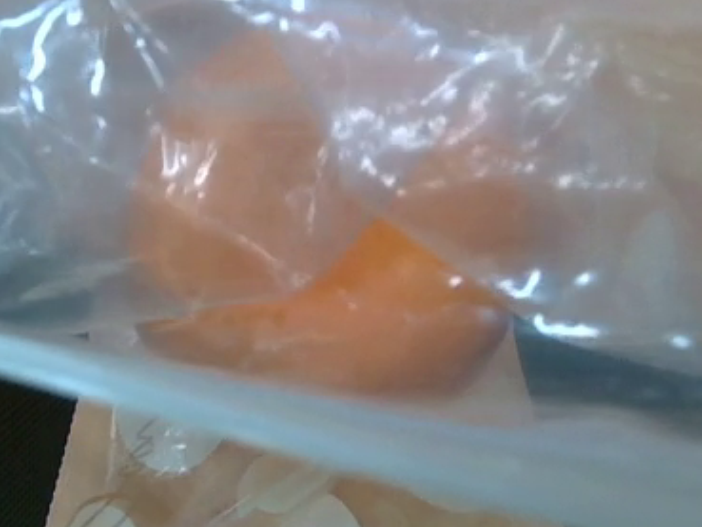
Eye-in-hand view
[INFO] measured fingertip distance to the bag at column 280, row 145: 4.2 centimetres
